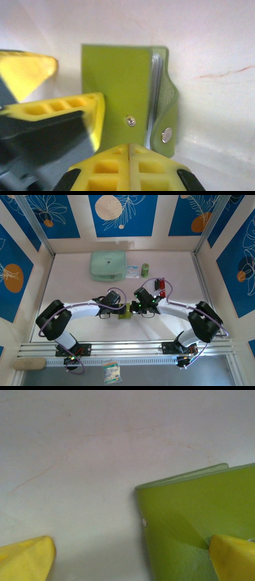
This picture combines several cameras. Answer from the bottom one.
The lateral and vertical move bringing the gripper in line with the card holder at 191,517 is 0.040 m to the right and 0.009 m up.
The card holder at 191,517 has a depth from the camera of 0.101 m.
